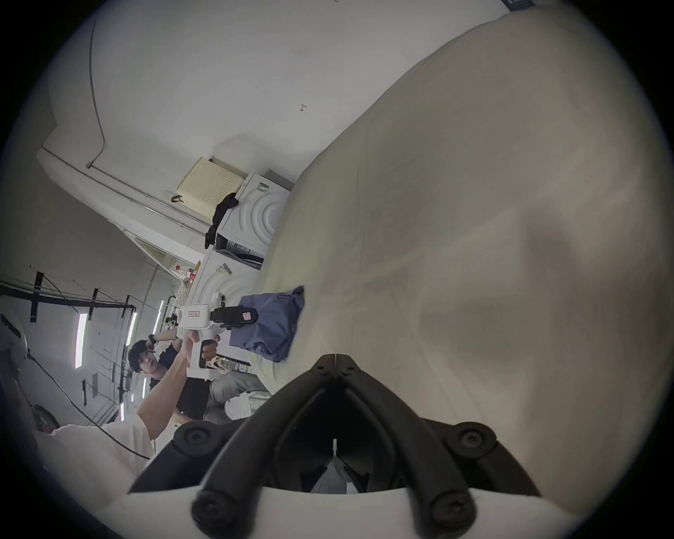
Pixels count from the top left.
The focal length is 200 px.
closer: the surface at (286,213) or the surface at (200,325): surface at (200,325)
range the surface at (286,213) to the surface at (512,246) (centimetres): 105.5
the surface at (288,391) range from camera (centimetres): 7.1
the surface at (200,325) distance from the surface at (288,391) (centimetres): 48.0
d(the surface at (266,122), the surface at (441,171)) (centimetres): 126.1
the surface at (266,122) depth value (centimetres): 98.6
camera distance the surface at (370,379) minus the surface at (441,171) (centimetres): -13.3
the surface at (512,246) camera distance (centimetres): 11.7
